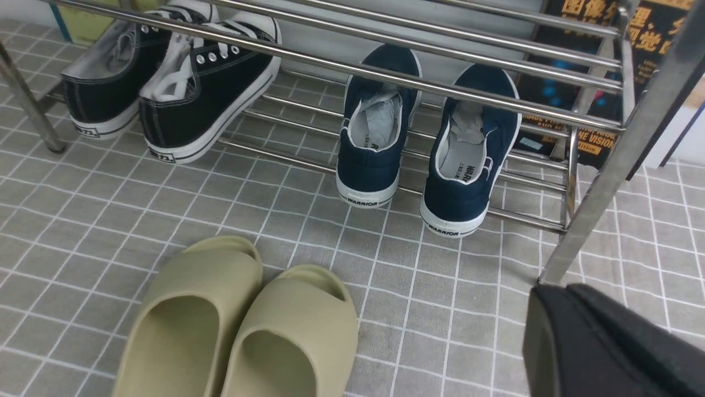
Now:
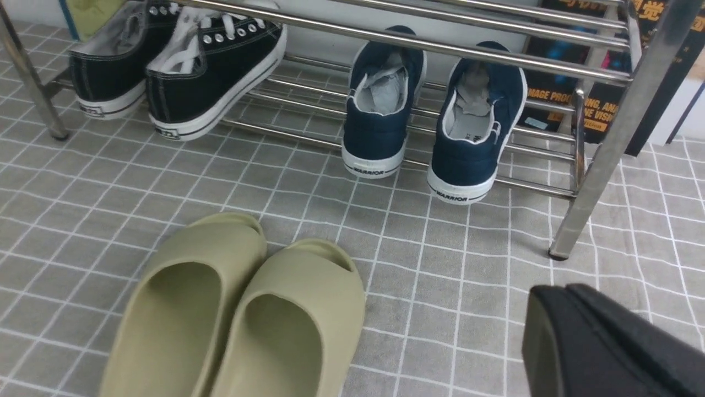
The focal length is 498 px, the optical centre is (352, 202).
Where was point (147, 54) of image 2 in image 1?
[145, 75]
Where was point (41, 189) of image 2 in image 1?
[39, 205]
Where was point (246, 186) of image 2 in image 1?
[242, 205]
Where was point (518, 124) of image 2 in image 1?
[512, 149]
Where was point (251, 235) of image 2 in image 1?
[247, 263]
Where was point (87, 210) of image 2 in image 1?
[87, 228]
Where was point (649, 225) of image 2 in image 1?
[637, 254]
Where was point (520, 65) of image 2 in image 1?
[511, 108]
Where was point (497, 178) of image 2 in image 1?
[489, 210]
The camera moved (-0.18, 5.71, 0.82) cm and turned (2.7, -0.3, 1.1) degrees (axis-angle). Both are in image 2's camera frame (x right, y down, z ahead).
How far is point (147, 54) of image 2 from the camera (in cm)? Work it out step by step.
Same point in image 1: (145, 75)
Lens distortion: small
With the camera's turn undone = (145, 75) rotated by (-2.7, 0.3, -1.1) degrees = (148, 104)
Shift in y = 104 - 54 = 50 px
Pixels from centre = 104 - 202 = -98 px
Depth = (focal length * move down - pixels from centre * move ahead) / shift = (498 * 5.71 - (-98) * 0.82) / 50 = (2843.58 - (-80.36)) / 50 = 2923.94 / 50 = 58.5 cm
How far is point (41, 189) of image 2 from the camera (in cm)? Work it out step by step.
Same point in image 1: (39, 205)
Lens distortion: small
With the camera's turn undone = (39, 205) rotated by (-2.7, 0.3, -1.1) degrees = (42, 234)
Shift in y = 234 - 189 = 45 px
Pixels from centre = 234 - 202 = 32 px
Depth = (focal length * move down - pixels from centre * move ahead) / shift = (498 * 5.71 - 32 * 0.82) / 45 = (2843.58 - 26.24) / 45 = 2817.34 / 45 = 62.6 cm
